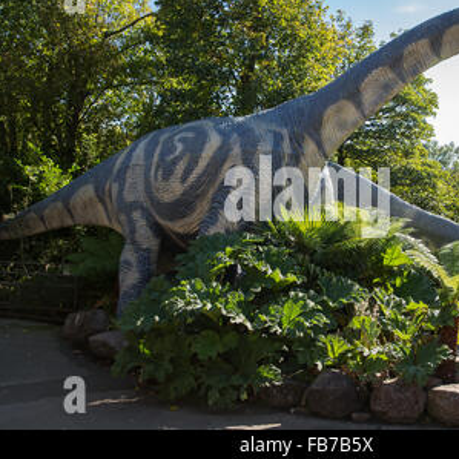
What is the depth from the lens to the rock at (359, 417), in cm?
427.7
